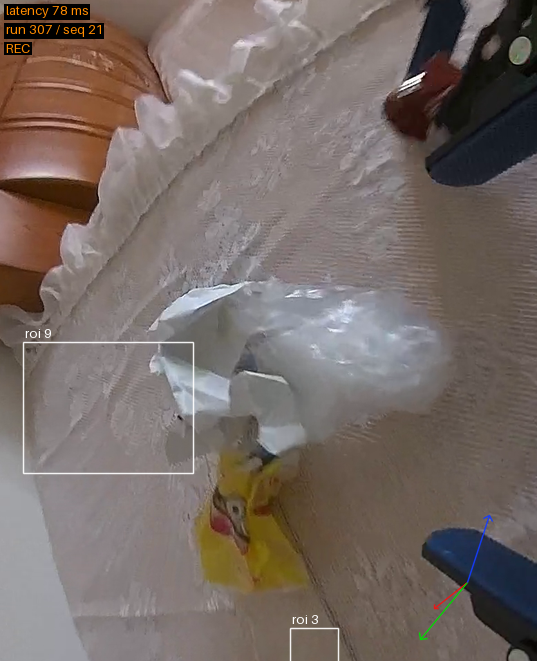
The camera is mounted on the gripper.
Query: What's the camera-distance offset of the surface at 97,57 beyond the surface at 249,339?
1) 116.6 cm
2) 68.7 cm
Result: 2) 68.7 cm
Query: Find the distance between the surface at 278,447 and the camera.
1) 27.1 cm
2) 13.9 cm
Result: 2) 13.9 cm
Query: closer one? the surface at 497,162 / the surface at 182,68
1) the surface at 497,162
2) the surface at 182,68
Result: 1) the surface at 497,162
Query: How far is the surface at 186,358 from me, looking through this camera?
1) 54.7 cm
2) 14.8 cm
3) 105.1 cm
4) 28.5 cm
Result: 2) 14.8 cm
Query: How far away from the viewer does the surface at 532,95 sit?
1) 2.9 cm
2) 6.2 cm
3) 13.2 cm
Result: 2) 6.2 cm
